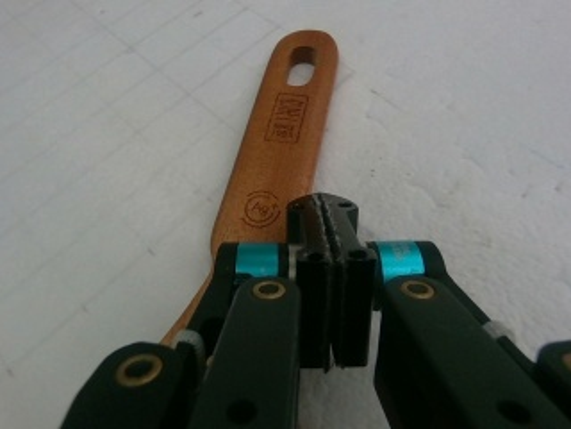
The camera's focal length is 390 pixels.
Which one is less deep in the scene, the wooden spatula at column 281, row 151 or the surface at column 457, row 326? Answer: the surface at column 457, row 326
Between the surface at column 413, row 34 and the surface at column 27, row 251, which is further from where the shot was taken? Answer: the surface at column 413, row 34
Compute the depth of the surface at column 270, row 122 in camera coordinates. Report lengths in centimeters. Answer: 12.6 centimeters
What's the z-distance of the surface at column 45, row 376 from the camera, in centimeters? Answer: 10.1 centimeters
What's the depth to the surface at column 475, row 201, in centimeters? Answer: 11.6 centimeters
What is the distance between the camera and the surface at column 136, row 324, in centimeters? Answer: 10.6 centimeters
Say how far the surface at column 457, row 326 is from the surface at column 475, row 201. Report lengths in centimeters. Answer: 7.0 centimeters
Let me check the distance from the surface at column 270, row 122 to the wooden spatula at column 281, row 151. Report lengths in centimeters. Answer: 1.6 centimeters
